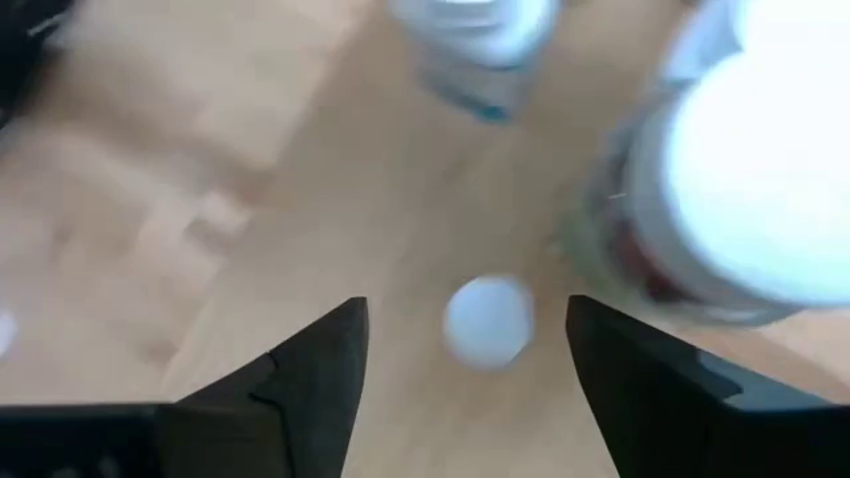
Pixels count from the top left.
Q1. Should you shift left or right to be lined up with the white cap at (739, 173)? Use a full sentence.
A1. For alignment with the white cap at (739, 173), the direction of travel is right.

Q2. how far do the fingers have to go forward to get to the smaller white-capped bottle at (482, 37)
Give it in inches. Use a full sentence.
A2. To be level with the smaller white-capped bottle at (482, 37), the gripper must still advance 2.0 in.

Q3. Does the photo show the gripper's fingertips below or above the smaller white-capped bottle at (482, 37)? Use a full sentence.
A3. In the photo, the gripper's fingertips are below the smaller white-capped bottle at (482, 37).

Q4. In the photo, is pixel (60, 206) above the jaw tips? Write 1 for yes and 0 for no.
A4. 1.

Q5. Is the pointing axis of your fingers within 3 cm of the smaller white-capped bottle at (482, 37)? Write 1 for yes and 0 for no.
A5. 0

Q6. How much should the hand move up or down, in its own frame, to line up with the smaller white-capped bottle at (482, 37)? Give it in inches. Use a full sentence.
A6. The up/down offset of the smaller white-capped bottle at (482, 37) from the tool axis, in the gripper's frame, is 2.7 in up.

